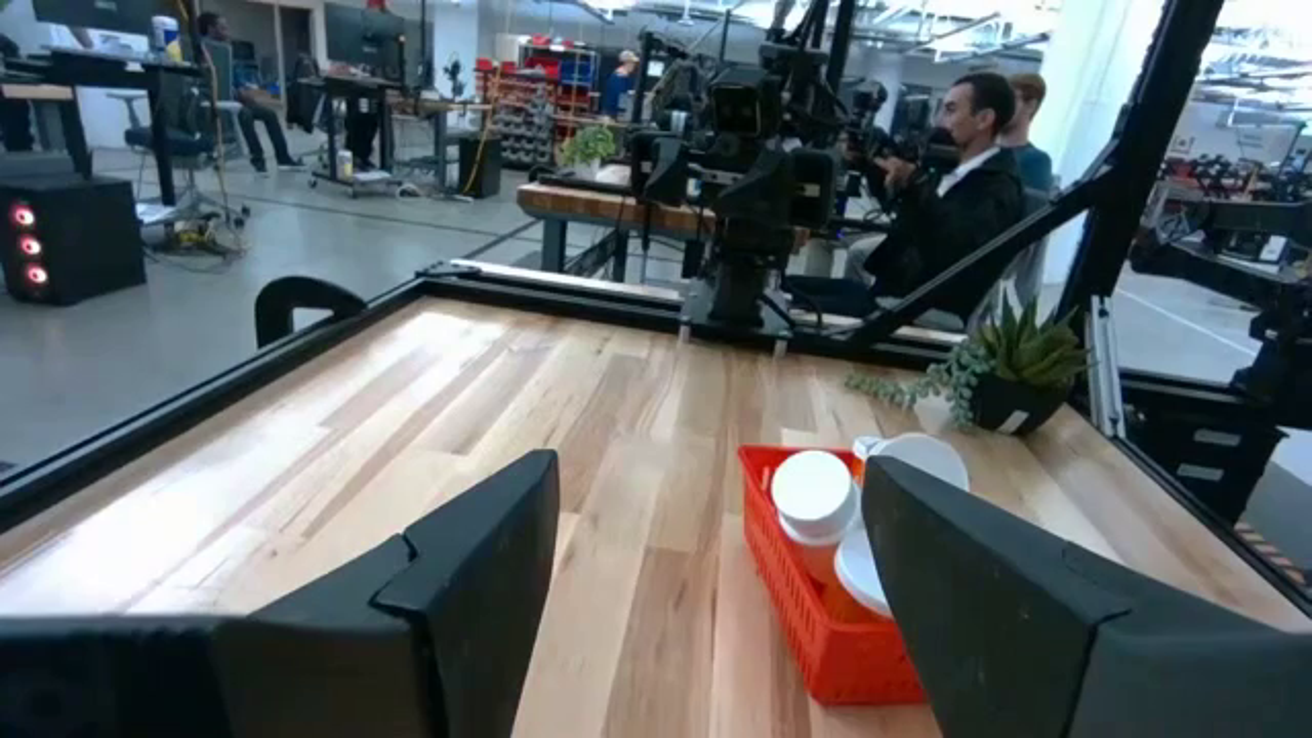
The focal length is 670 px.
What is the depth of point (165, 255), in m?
3.510
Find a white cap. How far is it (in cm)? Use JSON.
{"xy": [812, 495], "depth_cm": 29.8}
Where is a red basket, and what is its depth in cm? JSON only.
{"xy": [857, 673], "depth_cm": 28.6}
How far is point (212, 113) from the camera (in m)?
3.749
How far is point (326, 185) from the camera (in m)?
5.372
